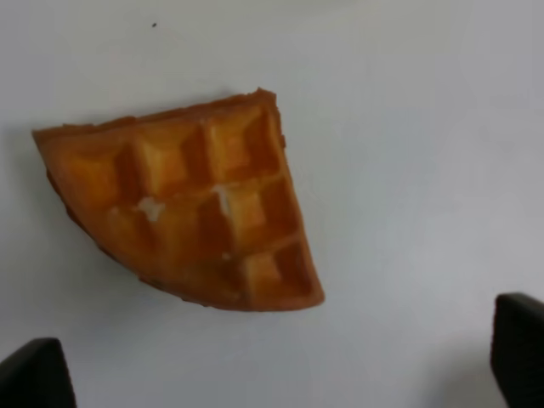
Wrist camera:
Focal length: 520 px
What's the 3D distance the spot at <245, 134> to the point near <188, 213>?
Around 1.3 inches.
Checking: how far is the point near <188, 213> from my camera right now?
Around 6.5 inches.
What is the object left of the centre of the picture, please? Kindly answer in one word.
Waffle
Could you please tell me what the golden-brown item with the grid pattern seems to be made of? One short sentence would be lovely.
It seems to be made of baked batter.
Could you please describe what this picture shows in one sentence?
A golden-brown, wedge-shaped piece of waffle lies on a plain pale surface, with dark gripper tips visible at the two lower corners.
